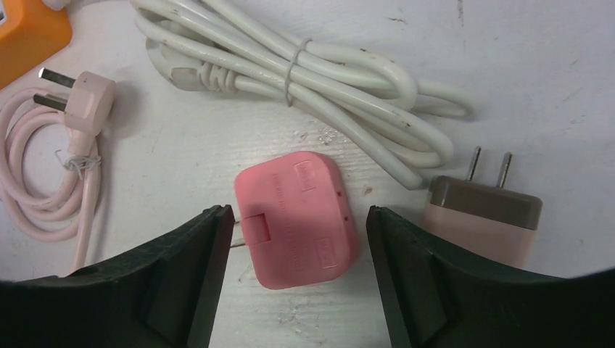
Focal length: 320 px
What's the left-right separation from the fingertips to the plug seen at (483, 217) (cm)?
7.5 cm right
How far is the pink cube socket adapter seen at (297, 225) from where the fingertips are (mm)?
12 mm
